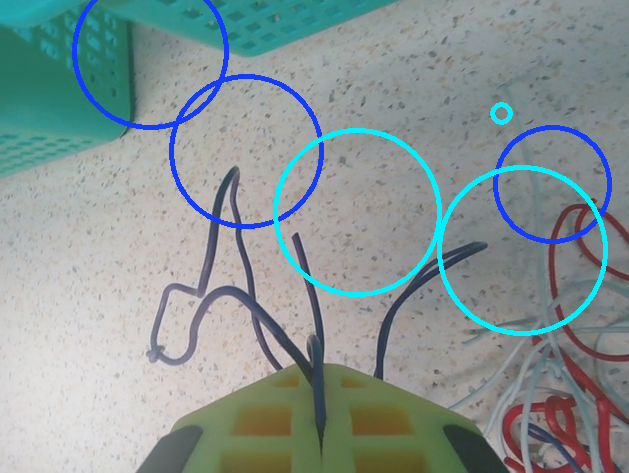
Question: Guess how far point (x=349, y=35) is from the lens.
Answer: around 0.180m

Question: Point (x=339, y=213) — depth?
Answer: around 0.177m

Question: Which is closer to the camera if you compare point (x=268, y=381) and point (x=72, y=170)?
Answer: point (x=268, y=381)

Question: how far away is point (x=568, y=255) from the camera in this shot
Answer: around 0.141m

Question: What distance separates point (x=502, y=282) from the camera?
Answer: around 0.149m

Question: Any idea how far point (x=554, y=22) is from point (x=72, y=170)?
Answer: around 0.277m

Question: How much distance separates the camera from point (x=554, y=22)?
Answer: around 0.147m

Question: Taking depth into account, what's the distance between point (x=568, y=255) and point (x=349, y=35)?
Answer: around 0.133m

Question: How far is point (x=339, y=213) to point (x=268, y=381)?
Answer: around 0.108m

